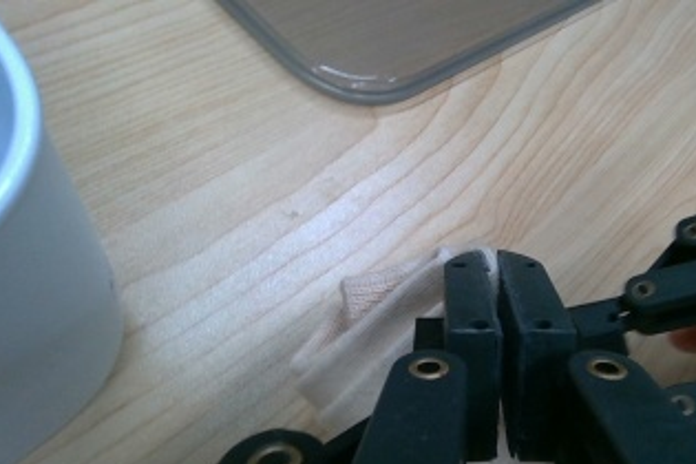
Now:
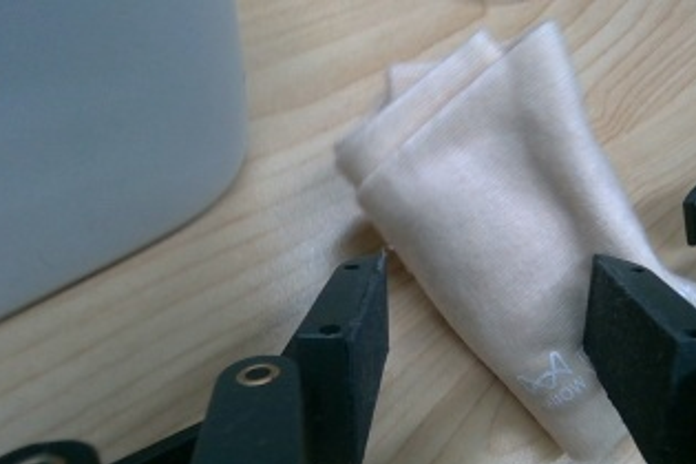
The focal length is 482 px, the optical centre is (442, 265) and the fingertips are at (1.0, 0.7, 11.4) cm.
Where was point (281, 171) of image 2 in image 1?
[170, 339]
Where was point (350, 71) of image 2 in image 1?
[237, 211]
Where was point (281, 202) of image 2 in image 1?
[176, 374]
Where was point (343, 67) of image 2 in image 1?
[229, 206]
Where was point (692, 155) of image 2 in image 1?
[578, 259]
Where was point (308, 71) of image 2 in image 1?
[190, 216]
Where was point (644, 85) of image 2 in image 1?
[533, 187]
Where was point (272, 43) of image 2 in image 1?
[149, 186]
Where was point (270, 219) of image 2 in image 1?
[164, 398]
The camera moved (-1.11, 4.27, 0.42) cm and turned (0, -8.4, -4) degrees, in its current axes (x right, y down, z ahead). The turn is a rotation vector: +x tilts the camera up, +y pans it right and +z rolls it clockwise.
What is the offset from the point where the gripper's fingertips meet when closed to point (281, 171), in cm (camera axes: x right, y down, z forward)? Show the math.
Same point in image 1: (170, 339)
Lens distortion: small
Without the rotation = (170, 339) rotated by (0, 8.4, 4) degrees = (253, 319)
Shift in y = 319 - 171 = 148 px
Pixels from centre = 319 - 265 = 54 px
Depth = (focal length * move down - pixels from centre * move ahead) / shift = (482 * 4.27 - 54 * 0.42) / 148 = (2058.14 - 22.68) / 148 = 2035.46 / 148 = 13.8 cm
Right of the camera = (x - centre x) * depth / focal length = (281 - 442) * 13.8 / 482 = -4.6 cm
Down from the camera = (y - centre y) * depth / focal length = (171 - 265) * 13.8 / 482 = -2.7 cm
From the fingertips = (right, down, depth) - fingertips = (-4.6, -2.7, 13.8) - (1.0, 0.7, 11.4) = (-5.6, -3.4, 2.4) cm
Between the fingers? no
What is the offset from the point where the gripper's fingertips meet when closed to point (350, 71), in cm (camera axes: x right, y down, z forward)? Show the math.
Same point in image 1: (237, 211)
Lens distortion: small
Without the rotation = (237, 211) rotated by (0, 8.4, 4) degrees = (320, 203)
Shift in y = 203 - 71 = 132 px
Pixels from centre = 203 - 265 = -62 px
Depth = (focal length * move down - pixels from centre * move ahead) / shift = (482 * 4.27 - (-62) * 0.42) / 132 = (2058.14 - (-26.04)) / 132 = 2084.18 / 132 = 15.8 cm
Right of the camera = (x - centre x) * depth / focal length = (350 - 442) * 15.8 / 482 = -3.0 cm
Down from the camera = (y - centre y) * depth / focal length = (71 - 265) * 15.8 / 482 = -6.4 cm
From the fingertips = (right, down, depth) - fingertips = (-3.0, -6.4, 15.8) - (1.0, 0.7, 11.4) = (-4.0, -7.1, 4.4) cm
Between the fingers? no
